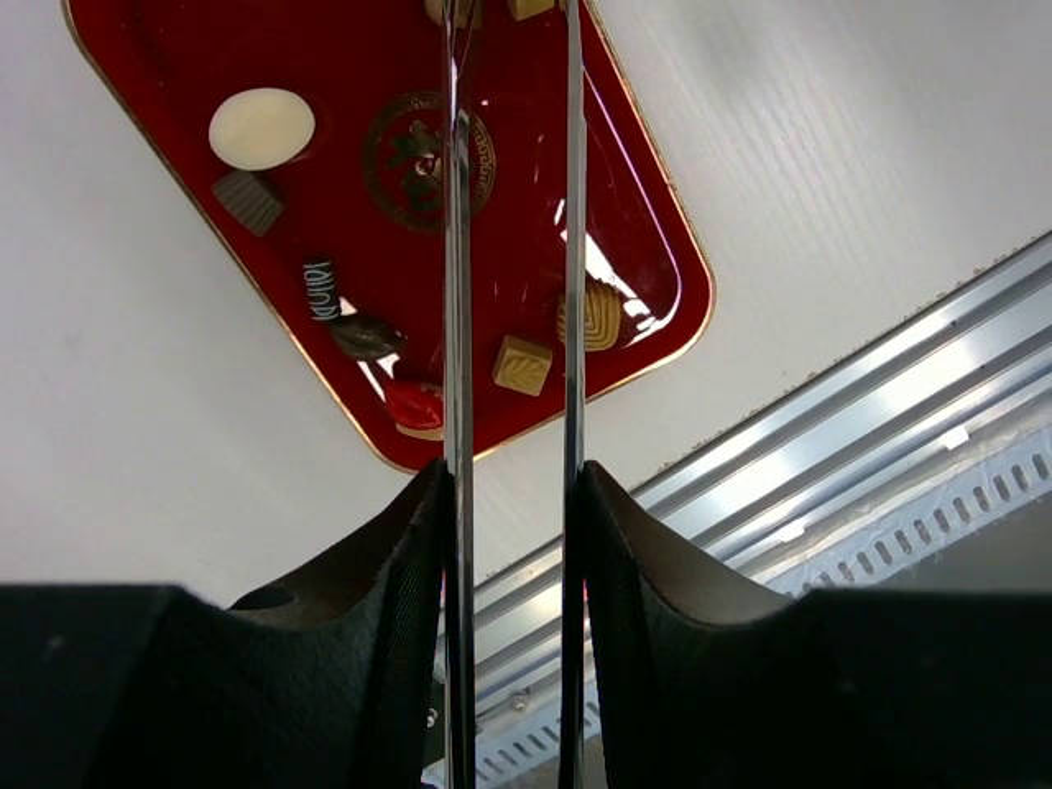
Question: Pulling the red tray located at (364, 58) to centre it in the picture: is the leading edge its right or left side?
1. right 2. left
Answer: 1

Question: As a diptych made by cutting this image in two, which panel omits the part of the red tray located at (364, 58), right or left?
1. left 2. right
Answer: 2

